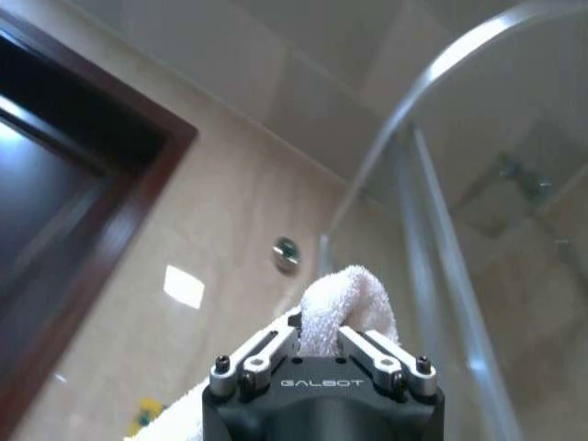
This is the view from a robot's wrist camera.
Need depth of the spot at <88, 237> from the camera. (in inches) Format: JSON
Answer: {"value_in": 31.5}
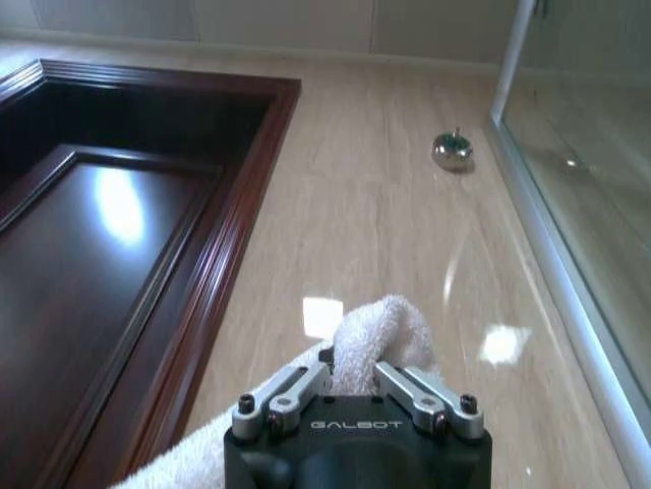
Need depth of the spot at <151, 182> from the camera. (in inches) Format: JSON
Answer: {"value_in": 33.2}
